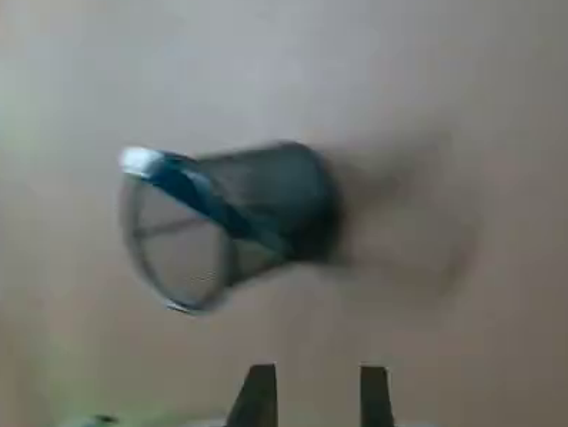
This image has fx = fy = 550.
<question>Who's farther from the camera here, pixel (x=183, y=227) or pixel (x=206, y=142)? Reply in plain English.</question>
<answer>Depth comparison of pixel (x=183, y=227) and pixel (x=206, y=142): the farther is pixel (x=206, y=142).</answer>
<question>Who's farther from the camera here, pixel (x=280, y=159) or pixel (x=563, y=392)? Reply in plain English.</question>
<answer>Depth comparison of pixel (x=280, y=159) and pixel (x=563, y=392): the farther is pixel (x=280, y=159).</answer>
<question>Who's farther from the camera here, pixel (x=370, y=286) or pixel (x=471, y=60)? Reply in plain English.</question>
<answer>Depth comparison of pixel (x=370, y=286) and pixel (x=471, y=60): the farther is pixel (x=370, y=286).</answer>
<question>At what distance from the camera does pixel (x=430, y=196) appear (centimetres)? Reply in plain English.</question>
<answer>The picture puts pixel (x=430, y=196) at a depth of 29.6 cm.</answer>
<question>Now find how far pixel (x=370, y=286) is from pixel (x=563, y=392). Give it in centimetres. Reply in plain English.</question>
<answer>Straight-line distance, pixel (x=563, y=392) to pixel (x=370, y=286): 12.1 cm.</answer>
